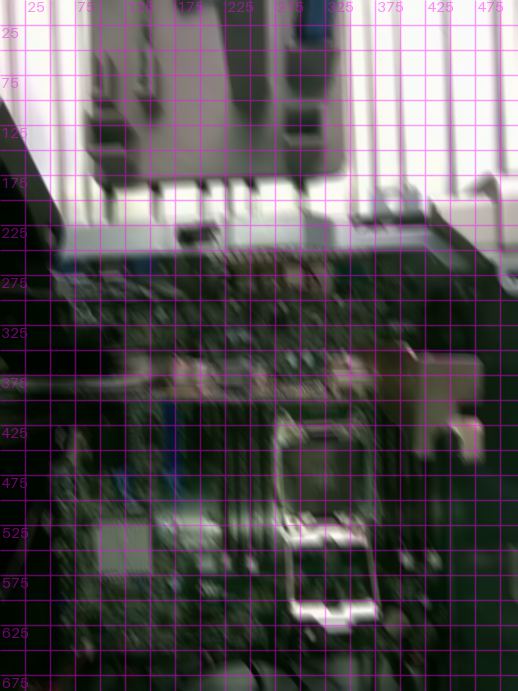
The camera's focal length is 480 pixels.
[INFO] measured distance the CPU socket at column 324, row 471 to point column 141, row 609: 7.2 in
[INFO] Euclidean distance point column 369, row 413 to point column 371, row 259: 4.6 in
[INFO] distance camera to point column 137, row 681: 14.6 in
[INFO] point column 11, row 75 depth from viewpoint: 15.5 in
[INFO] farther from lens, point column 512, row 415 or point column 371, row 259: Point column 371, row 259
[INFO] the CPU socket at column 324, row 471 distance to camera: 14.5 in
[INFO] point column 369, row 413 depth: 14.5 in
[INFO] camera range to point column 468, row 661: 13.0 in
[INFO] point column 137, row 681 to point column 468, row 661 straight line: 9.8 in
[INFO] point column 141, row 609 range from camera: 14.8 in
